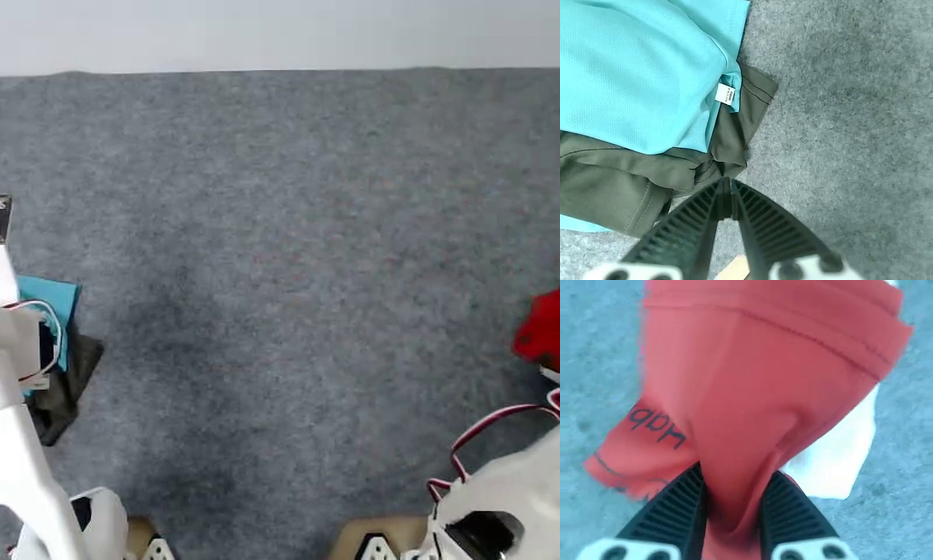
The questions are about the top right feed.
measured depth of the teal shirt @ x=636, y=76 = 17 cm
